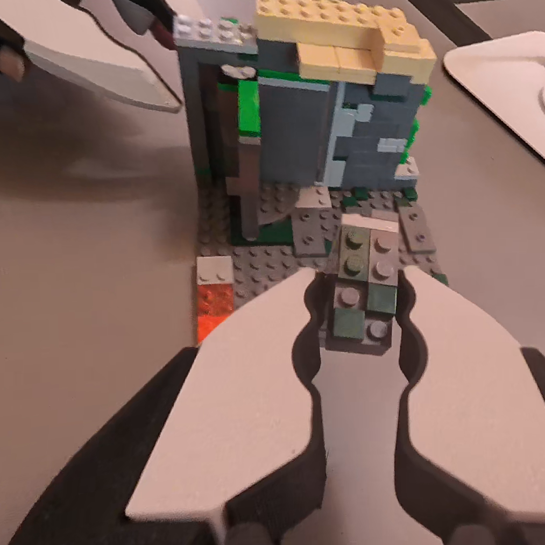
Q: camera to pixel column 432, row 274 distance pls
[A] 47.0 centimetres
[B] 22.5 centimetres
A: [B]
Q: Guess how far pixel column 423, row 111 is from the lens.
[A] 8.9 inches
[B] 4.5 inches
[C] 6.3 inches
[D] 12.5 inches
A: [D]
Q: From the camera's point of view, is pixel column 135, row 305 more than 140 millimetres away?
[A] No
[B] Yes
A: [B]
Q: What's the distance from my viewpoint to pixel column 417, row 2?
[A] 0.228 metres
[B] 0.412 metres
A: [B]
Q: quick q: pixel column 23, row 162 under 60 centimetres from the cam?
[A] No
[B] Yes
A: [B]
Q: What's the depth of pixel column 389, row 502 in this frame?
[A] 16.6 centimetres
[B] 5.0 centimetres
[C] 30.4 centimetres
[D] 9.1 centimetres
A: [A]
